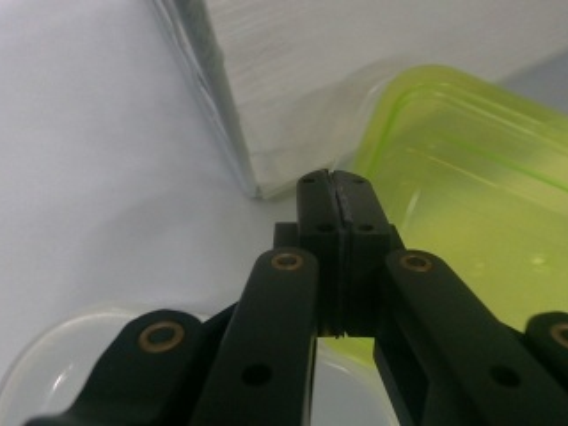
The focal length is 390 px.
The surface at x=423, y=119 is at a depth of 7.4 inches.
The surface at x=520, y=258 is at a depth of 7.0 inches.
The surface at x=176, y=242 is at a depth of 7.0 inches.
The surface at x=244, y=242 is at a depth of 7.0 inches.
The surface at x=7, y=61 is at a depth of 7.7 inches.
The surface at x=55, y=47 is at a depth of 7.7 inches.
